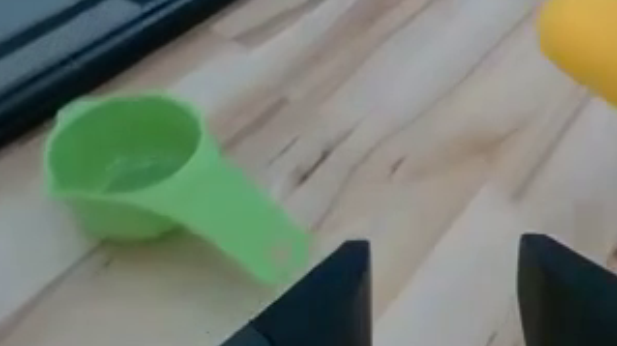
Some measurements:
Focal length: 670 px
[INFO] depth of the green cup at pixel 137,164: 358mm
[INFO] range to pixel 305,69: 423mm
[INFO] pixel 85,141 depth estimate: 341mm
